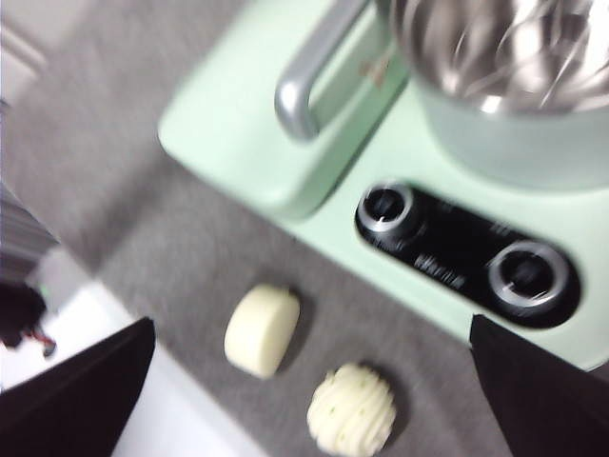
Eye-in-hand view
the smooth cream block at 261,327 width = 47 millimeters
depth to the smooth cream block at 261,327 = 302 millimeters
